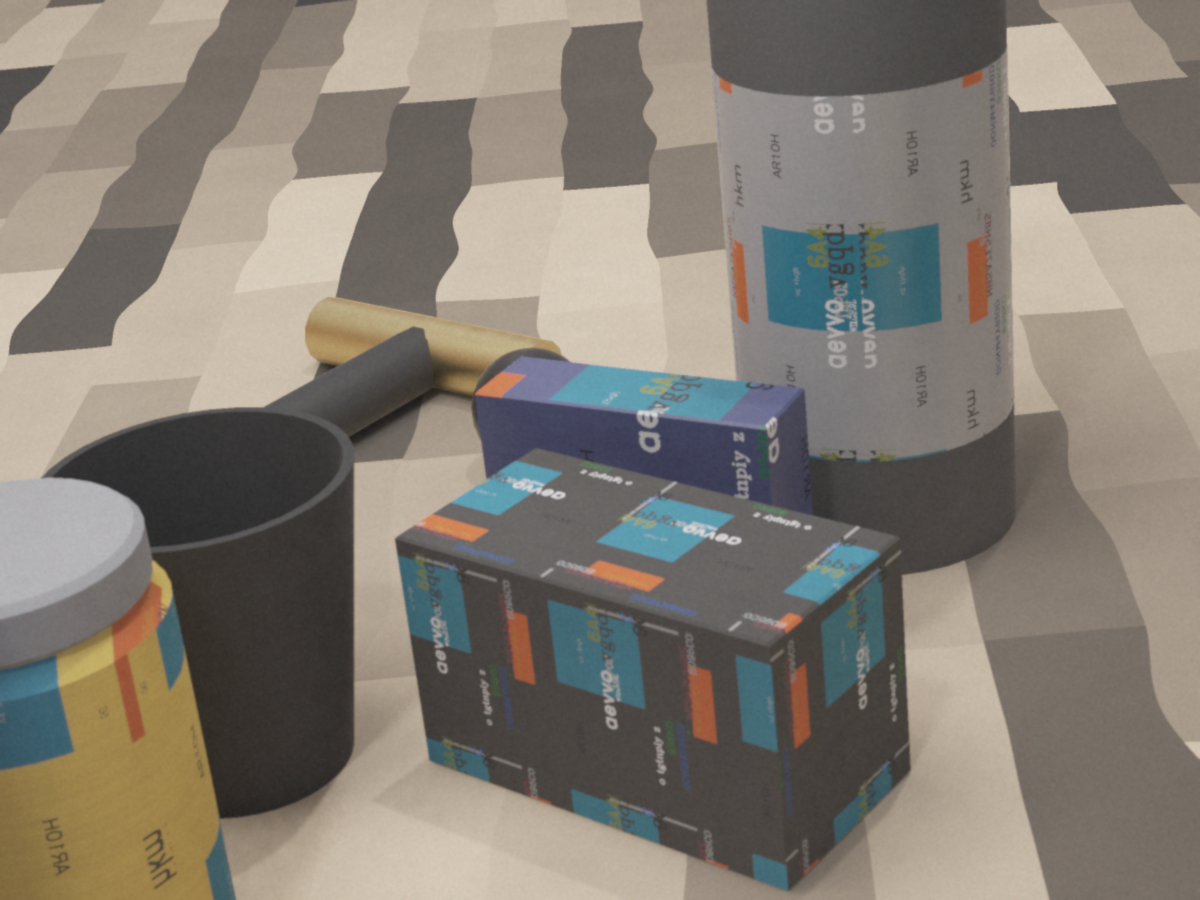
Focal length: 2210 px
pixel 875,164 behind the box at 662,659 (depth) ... 3.5 in
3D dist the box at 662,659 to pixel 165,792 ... 4.9 in
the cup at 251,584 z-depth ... 22.2 in
